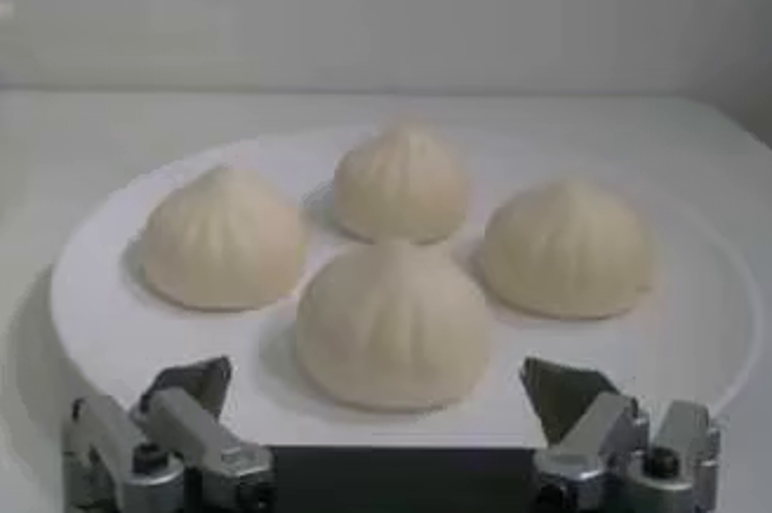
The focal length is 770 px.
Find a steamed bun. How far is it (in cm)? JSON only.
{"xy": [566, 252], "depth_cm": 34.1}
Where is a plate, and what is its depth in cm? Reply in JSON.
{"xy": [676, 351], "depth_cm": 33.1}
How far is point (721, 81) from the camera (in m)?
0.658
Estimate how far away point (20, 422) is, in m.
0.310
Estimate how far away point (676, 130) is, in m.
0.632
